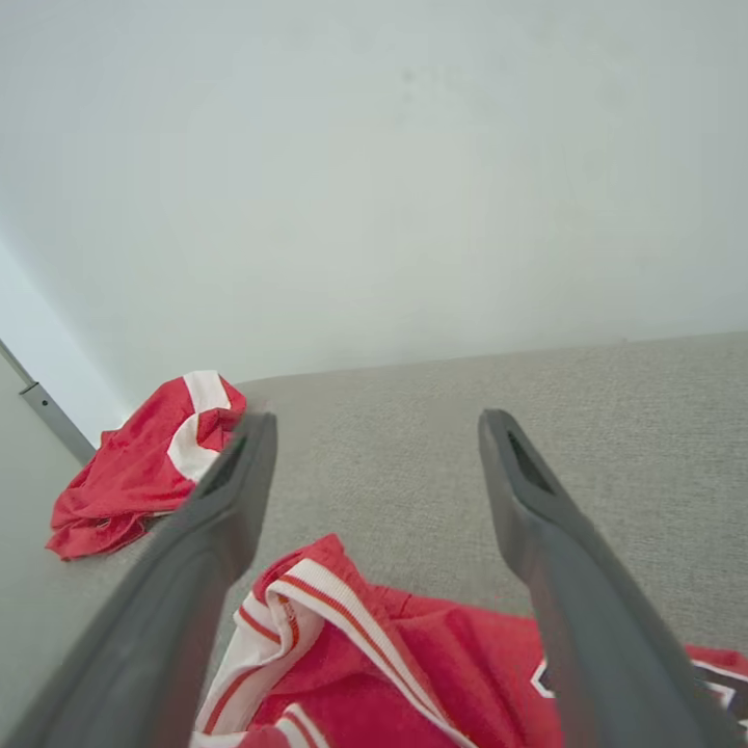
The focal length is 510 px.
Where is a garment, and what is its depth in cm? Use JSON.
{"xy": [133, 484], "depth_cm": 43.0}
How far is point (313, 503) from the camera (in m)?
0.357
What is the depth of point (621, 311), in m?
0.556
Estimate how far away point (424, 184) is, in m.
0.571
